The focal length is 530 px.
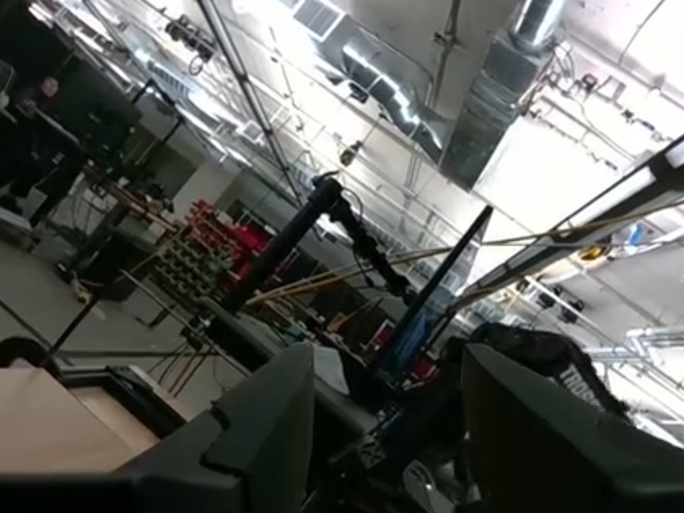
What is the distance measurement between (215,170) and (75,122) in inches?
50.59

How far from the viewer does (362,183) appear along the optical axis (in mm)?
5348

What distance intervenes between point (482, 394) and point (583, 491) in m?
0.03

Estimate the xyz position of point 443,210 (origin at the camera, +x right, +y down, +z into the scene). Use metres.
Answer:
(0.987, -0.441, 5.153)

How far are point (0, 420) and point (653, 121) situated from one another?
338.4 centimetres

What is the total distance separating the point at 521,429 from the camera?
2.98 inches

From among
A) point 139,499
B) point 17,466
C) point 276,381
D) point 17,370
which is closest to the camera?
point 139,499

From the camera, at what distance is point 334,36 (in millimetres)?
3960

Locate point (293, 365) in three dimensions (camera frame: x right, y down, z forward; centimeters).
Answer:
(-0.8, 1.9, 9.1)

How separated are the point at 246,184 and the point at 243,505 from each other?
517.2cm

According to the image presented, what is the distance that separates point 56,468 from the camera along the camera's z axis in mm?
431

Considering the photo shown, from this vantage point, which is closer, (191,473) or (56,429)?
(191,473)

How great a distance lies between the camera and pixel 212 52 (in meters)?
5.15

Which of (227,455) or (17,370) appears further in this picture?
(17,370)

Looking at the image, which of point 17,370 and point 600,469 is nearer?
point 600,469

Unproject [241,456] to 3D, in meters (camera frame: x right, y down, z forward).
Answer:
(-0.012, 0.023, 0.060)

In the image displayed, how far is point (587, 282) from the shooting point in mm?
4837

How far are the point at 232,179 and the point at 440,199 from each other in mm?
2026

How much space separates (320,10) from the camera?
13.012 ft

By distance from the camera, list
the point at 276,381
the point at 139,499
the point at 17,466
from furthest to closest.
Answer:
the point at 17,466
the point at 276,381
the point at 139,499

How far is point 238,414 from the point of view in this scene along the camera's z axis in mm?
72

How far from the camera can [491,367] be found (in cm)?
9.0

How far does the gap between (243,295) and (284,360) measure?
121.7 cm
